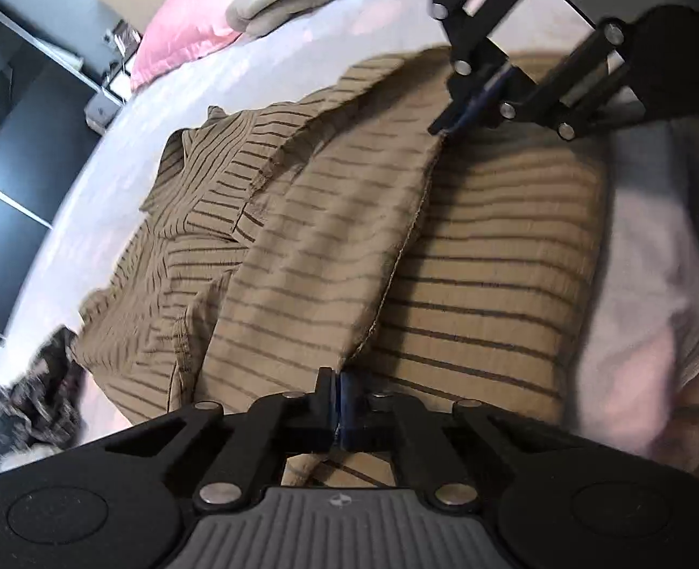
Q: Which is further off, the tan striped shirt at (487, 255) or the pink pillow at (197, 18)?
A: The pink pillow.
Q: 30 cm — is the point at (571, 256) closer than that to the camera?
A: Yep.
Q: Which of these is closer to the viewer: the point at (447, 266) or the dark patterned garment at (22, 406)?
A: The point at (447, 266).
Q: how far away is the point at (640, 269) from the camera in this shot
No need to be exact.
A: 14 cm.
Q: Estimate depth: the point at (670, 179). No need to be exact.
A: 14 cm.
